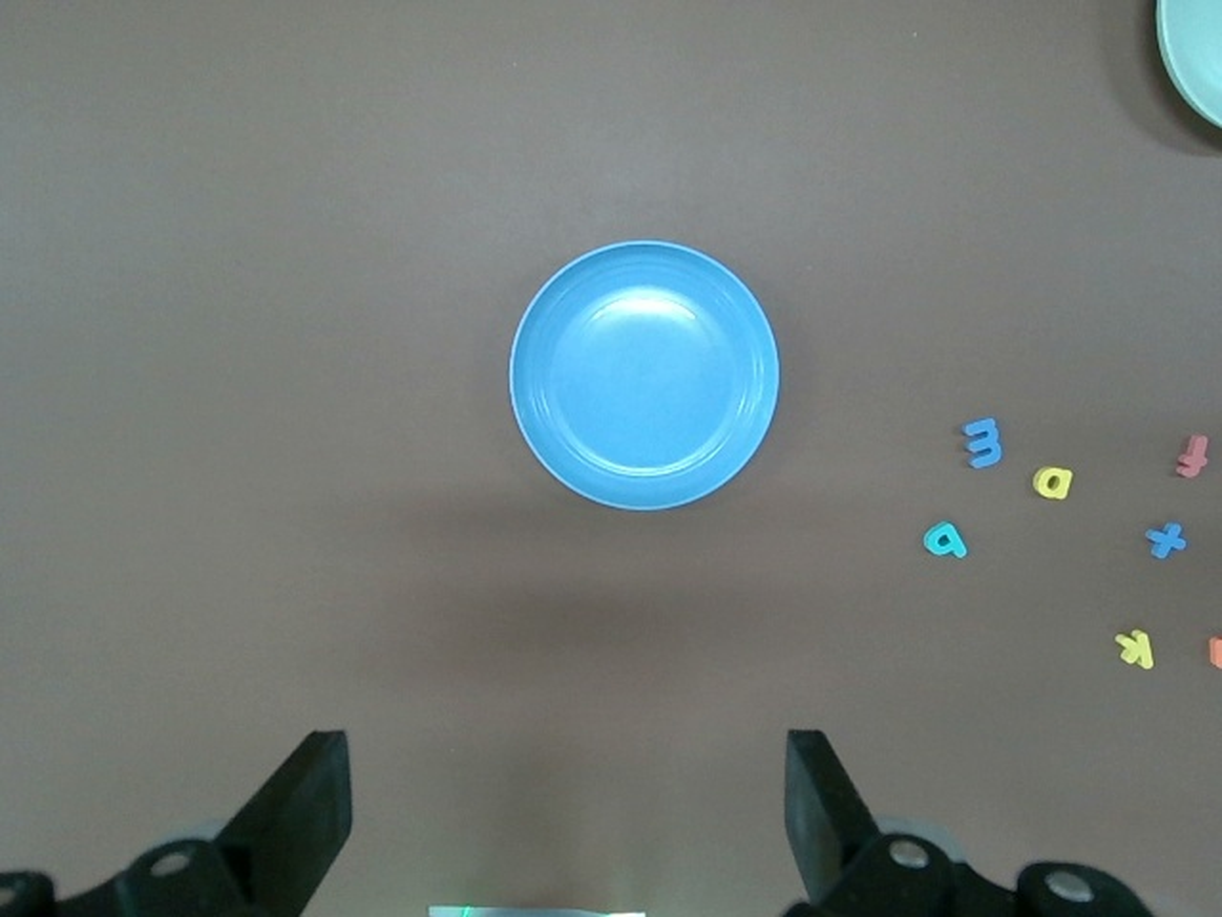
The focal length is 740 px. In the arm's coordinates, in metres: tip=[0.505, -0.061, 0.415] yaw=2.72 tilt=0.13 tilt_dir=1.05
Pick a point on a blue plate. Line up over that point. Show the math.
Blue plate: pixel (644, 377)
Where the gripper would land: (610, 430)
Gap right in the picture ≈ 0.027 m
Gap up in the picture ≈ 0.040 m
Picture right, in the arm's axes = (cos(yaw), sin(yaw)) = (cos(2.72), sin(2.72)) = (-0.912, 0.409)
Picture up, in the arm's axes = (-sin(yaw), cos(yaw)) = (-0.409, -0.912)
Move = gap right · picture right + gap up · picture up = 0.027 · (-0.912, 0.409) + 0.040 · (-0.409, -0.912) = (-0.041, -0.025) m
Target = tip + move = (0.505, -0.061) + (-0.041, -0.025) = (0.464, -0.086) m
Distance to move = √((-0.041)² + (-0.025)²) = 0.048 m
Already lined up (within 0.02 m)? 0.048 ≥ 0.02, so no
